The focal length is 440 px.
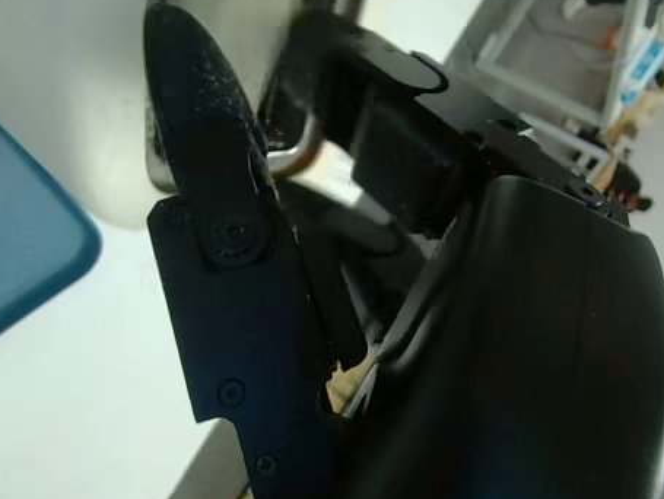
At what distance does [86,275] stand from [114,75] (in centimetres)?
25.6

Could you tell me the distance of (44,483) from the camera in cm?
46.9

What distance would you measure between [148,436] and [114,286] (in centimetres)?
27.9

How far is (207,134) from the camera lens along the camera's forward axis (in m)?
0.082

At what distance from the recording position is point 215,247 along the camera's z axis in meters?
0.075

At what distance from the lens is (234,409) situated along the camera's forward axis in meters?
0.070

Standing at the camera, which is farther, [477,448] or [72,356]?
[72,356]

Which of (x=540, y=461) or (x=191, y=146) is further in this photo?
(x=191, y=146)

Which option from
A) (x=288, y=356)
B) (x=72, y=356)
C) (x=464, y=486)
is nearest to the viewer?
(x=464, y=486)

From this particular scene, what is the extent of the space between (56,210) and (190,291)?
28.8 cm

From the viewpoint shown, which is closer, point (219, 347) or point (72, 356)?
point (219, 347)

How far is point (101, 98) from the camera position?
13.6cm

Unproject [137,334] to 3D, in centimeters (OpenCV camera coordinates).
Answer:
(-19.3, 8.5, 44.4)

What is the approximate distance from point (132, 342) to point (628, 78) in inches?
62.27

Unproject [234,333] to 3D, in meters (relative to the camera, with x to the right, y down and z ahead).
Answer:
(-0.016, 0.014, 0.072)

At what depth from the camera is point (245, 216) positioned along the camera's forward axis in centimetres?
7.6

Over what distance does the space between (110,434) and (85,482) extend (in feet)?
0.262

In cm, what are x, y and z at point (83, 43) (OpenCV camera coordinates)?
(-6.7, -5.6, 12.6)

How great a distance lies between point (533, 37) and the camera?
2.250 meters

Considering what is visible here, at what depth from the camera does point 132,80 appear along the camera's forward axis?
0.444 feet

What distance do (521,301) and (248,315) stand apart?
4.3 cm

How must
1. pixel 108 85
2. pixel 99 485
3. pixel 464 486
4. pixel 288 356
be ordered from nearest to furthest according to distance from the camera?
pixel 464 486
pixel 288 356
pixel 108 85
pixel 99 485

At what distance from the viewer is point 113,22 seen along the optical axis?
0.413 feet
